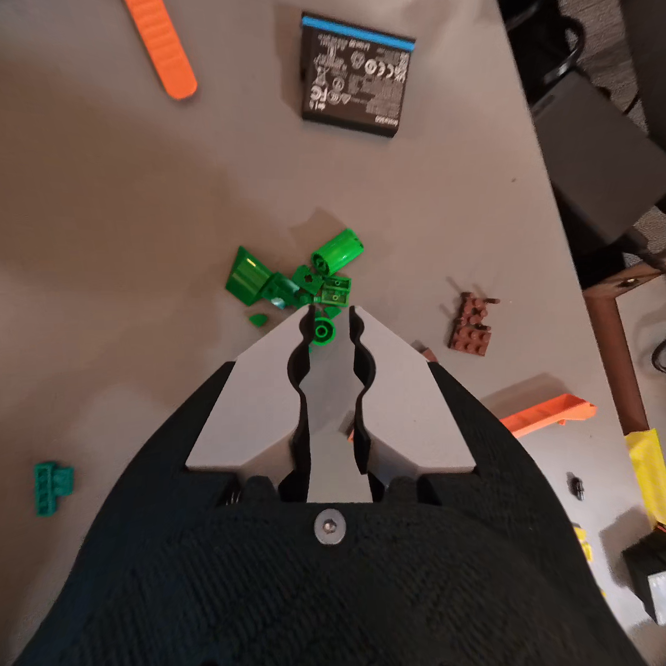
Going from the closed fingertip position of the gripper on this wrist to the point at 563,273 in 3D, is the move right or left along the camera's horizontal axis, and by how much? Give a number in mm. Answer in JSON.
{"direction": "right", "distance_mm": 146}

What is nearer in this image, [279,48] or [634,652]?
[634,652]

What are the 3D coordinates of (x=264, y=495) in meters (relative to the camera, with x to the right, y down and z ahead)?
(-0.014, 0.034, 0.058)

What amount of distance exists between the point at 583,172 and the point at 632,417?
0.583 feet

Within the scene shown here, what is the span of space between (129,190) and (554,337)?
0.872 ft

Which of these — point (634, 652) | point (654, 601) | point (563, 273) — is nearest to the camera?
point (634, 652)

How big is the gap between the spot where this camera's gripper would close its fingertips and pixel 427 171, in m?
0.096

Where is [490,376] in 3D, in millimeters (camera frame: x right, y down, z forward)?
(104, 28, 184)

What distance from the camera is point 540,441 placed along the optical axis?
196mm

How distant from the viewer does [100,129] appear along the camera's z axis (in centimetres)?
14.0

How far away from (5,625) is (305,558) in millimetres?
282

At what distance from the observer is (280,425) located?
0.074 metres

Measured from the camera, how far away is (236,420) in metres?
0.075

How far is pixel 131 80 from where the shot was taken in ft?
0.452

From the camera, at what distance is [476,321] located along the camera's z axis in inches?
6.81

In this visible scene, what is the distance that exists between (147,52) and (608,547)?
0.438 m

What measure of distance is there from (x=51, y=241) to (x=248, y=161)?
0.363ft

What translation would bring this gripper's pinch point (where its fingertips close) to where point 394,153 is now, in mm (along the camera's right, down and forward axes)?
(35, -87, 3)

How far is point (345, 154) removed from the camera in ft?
0.504

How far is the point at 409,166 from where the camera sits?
158 mm

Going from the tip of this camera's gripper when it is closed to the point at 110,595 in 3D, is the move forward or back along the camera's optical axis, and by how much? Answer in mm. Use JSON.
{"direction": "back", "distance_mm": 111}

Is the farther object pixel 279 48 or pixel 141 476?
pixel 279 48

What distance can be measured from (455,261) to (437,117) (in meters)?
0.079

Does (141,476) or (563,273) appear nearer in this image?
(141,476)

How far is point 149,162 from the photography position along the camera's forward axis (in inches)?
5.68

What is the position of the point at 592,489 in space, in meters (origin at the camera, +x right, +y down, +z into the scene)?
(0.192, 0.116, 0.207)

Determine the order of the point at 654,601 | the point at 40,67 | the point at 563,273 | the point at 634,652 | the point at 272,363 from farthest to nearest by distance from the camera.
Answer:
the point at 654,601 > the point at 563,273 > the point at 40,67 > the point at 272,363 > the point at 634,652
